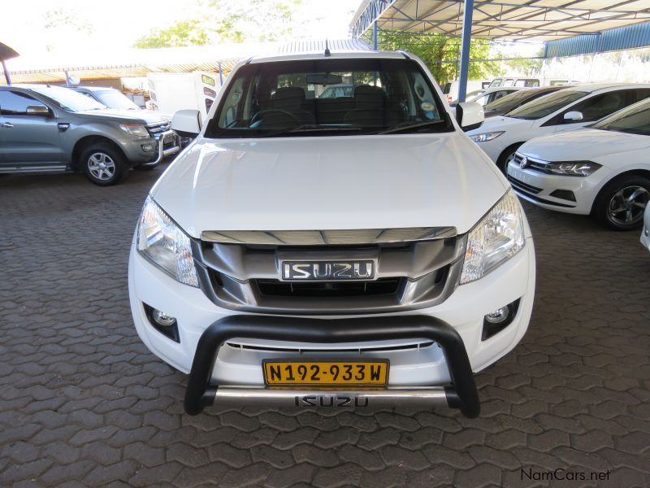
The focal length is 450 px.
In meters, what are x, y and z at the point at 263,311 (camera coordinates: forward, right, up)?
(1.63, -0.22, -0.24)

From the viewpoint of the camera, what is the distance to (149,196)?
2039 mm

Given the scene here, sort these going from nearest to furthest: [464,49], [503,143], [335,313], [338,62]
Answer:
[335,313] → [338,62] → [503,143] → [464,49]

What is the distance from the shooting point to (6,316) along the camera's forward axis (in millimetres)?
3176

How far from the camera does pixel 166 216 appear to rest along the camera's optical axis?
1.85 m

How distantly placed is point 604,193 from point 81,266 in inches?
199

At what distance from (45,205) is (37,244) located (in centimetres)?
196

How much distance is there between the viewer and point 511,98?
9789 mm

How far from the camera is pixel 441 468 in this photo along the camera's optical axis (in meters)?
1.88

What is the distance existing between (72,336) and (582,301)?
3.46m

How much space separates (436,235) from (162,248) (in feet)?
3.60

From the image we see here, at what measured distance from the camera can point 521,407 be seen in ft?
7.20

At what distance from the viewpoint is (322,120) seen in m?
2.79

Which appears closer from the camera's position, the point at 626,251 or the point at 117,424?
the point at 117,424

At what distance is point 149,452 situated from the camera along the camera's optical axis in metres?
1.98

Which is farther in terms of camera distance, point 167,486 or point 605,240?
point 605,240

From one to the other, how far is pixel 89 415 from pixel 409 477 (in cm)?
154

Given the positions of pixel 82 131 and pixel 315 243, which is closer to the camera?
pixel 315 243

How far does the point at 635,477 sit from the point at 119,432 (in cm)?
220

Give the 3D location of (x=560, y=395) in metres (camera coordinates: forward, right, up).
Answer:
(2.27, 1.18, -0.76)

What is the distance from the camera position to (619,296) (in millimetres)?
3275

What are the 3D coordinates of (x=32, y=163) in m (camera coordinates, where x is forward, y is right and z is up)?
(7.32, -4.71, 1.30)

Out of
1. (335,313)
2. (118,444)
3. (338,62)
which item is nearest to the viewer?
(335,313)
